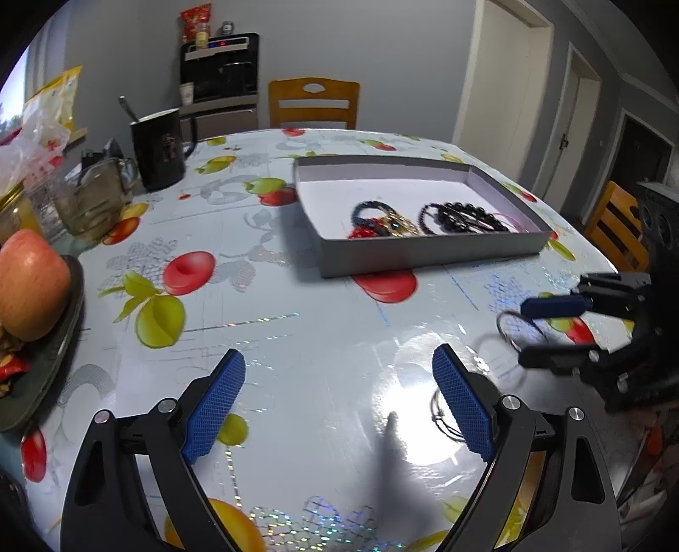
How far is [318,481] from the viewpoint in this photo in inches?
3.94

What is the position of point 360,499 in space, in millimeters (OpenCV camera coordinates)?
(10, 106, 94)

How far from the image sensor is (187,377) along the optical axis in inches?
5.16

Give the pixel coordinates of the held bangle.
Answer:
(507, 329)

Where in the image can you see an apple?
(32,285)

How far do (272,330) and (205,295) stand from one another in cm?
6.3

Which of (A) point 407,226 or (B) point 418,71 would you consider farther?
(B) point 418,71

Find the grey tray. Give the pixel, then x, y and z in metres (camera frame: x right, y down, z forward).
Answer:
(425, 255), at (0.071, -0.021, 0.210)

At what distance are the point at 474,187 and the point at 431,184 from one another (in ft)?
0.273

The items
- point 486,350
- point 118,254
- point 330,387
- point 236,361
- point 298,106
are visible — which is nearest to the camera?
point 236,361

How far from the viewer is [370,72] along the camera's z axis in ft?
3.589

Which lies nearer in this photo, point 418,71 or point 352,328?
point 352,328

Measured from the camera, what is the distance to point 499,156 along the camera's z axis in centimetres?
182.2

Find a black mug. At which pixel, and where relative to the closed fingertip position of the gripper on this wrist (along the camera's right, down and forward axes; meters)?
(159, 149), offset (-0.255, -0.221, 0.140)

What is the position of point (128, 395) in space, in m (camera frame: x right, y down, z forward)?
(-0.133, 0.072, 0.112)

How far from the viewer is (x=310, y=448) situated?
0.113 metres

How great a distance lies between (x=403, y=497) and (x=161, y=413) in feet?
0.378

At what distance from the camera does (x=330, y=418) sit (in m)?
0.126

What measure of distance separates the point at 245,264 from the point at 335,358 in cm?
11.1

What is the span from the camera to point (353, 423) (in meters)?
0.125

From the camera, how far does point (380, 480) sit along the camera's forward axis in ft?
0.333

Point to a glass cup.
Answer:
(93, 204)
